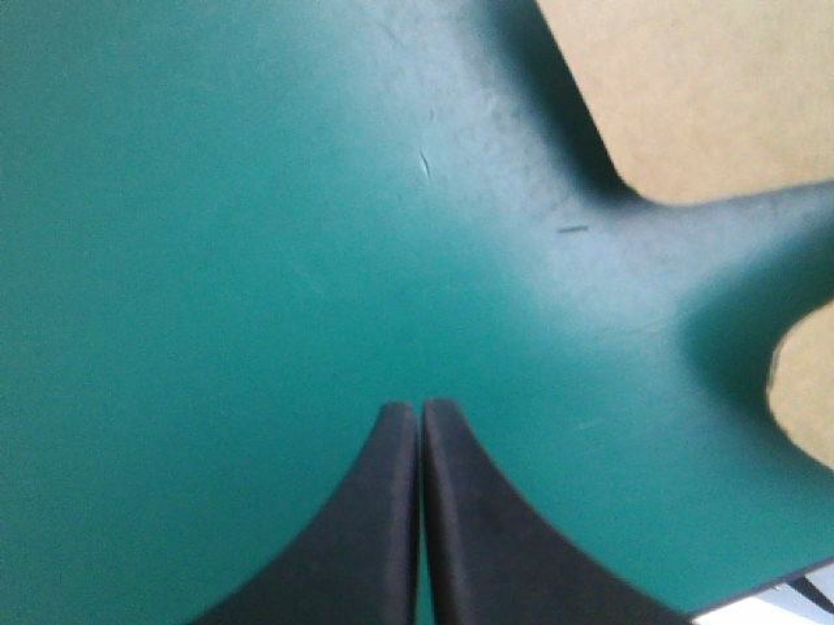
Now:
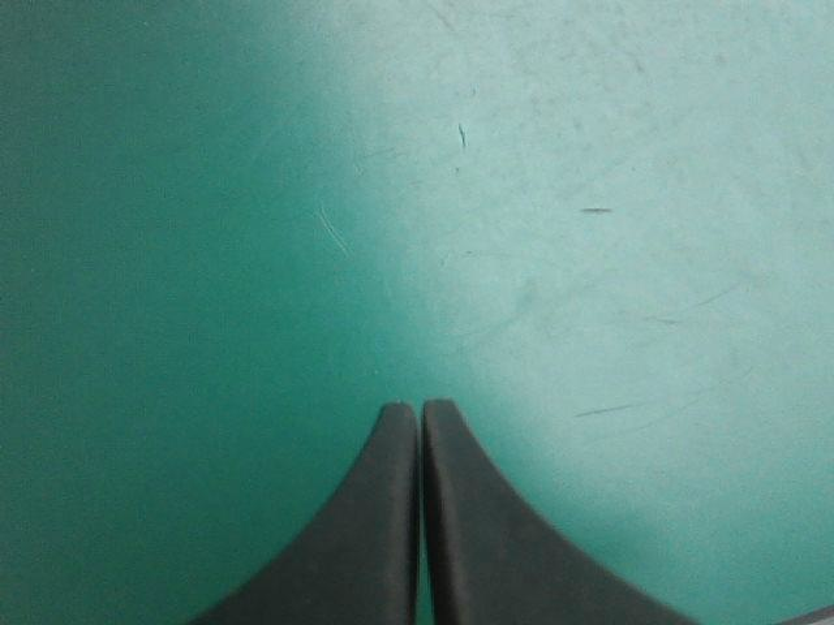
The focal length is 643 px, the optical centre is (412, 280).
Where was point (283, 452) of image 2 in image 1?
[305, 486]
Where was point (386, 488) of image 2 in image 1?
on the gripper
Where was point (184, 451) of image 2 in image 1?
[217, 493]
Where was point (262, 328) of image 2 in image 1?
[264, 379]
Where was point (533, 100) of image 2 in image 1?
[496, 116]
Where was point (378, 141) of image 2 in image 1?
[342, 179]
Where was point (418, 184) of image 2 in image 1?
[390, 220]
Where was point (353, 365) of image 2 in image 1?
[355, 404]
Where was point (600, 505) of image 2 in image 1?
[595, 505]
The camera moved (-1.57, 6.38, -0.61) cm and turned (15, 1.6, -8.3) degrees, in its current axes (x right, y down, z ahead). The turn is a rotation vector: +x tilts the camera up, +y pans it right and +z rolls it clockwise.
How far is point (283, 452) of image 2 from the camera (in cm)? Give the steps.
Same point in image 1: (305, 486)
Lens distortion: small
Corrected for the turn = (305, 486) rotated by (-15, -1.6, 8.3) degrees = (226, 672)
Shift in y = 672 - 452 = 220 px
Pixels from centre = 672 - 280 = 392 px
Depth = (focal length * move down - pixels from centre * move ahead) / shift = (643 * 6.38 - 392 * (-0.61)) / 220 = (4102.34 - (-239.12)) / 220 = 4341.46 / 220 = 19.7 cm
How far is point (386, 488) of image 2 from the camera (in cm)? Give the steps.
Same point in image 1: it moves with the camera, so can't triangulate
Estimated depth: about 8.6 cm
